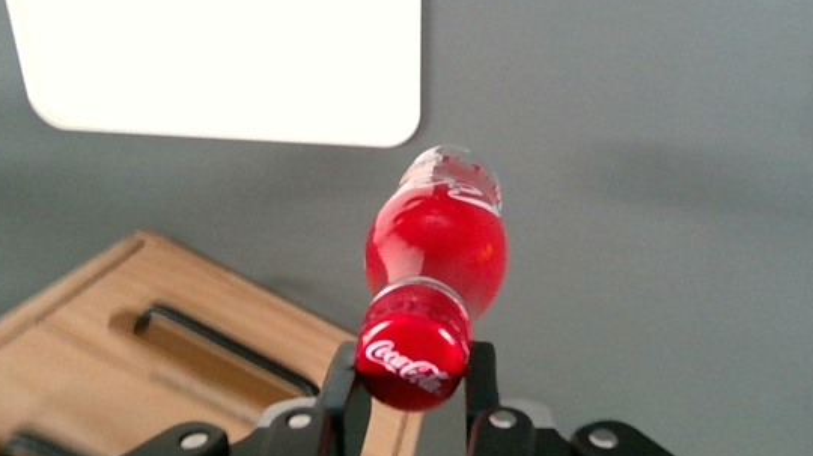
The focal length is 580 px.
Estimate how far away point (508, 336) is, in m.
0.600
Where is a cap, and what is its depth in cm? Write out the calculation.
Location: (416, 330)
Edge pixels: (395, 406), (434, 280)
Apparent size = sqrt((434 - 395)**2 + (406 - 280)**2) = 132 px
Real size ~ 3.3 cm
Depth = focal length * real size / apparent size = 580 * 3.3 / 132 = 14.5 cm
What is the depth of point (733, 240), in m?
0.543
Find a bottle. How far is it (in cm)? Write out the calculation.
Location: (435, 252)
Edge pixels: (366, 272), (499, 284)
Apparent size = sqrt((499 - 366)**2 + (284 - 272)**2) = 134 px
Real size ~ 4.7 cm
Depth = focal length * real size / apparent size = 580 * 4.7 / 134 = 20.3 cm
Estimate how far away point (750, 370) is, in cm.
59.0
